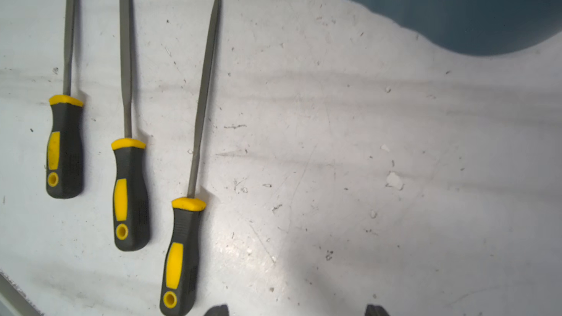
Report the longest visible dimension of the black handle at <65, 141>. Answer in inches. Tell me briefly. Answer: That's around 2.4 inches.
